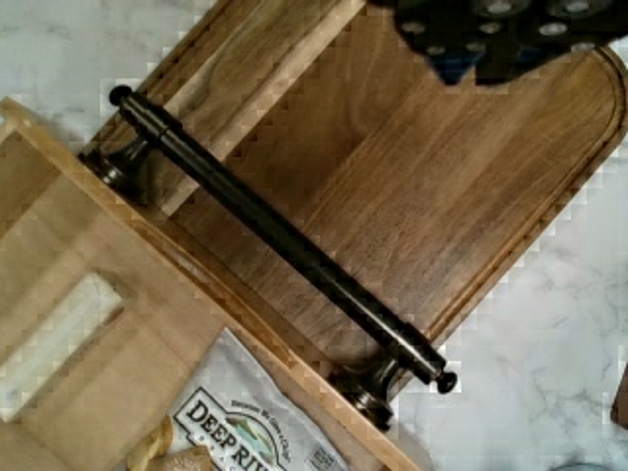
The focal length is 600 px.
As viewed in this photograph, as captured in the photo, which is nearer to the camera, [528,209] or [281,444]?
[281,444]

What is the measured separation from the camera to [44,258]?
0.477 m

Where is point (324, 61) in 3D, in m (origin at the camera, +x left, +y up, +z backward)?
(-0.009, 0.138, -0.480)

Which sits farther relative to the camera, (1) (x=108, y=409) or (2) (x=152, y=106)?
(1) (x=108, y=409)

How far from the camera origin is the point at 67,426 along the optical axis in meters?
0.465

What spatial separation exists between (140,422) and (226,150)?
21.5cm

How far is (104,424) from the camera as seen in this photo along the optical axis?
0.462 m

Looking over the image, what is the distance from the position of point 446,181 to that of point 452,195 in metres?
0.012

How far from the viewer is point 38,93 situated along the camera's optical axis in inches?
20.53

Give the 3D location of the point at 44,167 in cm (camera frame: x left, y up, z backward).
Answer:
(19.8, 5.0, -46.1)

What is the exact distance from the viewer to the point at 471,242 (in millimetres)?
458

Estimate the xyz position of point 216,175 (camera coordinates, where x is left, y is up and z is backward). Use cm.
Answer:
(6.5, 4.0, -41.3)

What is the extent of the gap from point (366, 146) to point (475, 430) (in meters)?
0.236

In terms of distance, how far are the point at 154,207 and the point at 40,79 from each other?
16.9cm

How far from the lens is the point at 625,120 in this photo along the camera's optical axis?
455mm

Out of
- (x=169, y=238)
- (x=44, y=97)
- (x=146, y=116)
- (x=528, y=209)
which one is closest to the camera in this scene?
(x=169, y=238)

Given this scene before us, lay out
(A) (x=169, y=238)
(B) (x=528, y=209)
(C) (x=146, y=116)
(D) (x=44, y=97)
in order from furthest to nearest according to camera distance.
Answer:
(D) (x=44, y=97) → (B) (x=528, y=209) → (C) (x=146, y=116) → (A) (x=169, y=238)

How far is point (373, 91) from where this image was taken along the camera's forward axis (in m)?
0.474

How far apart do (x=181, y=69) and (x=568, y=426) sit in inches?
16.12

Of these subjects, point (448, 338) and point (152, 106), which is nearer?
point (152, 106)

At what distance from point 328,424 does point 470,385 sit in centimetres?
11.7

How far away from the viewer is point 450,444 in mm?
463

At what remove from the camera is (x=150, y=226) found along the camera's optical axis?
386 mm
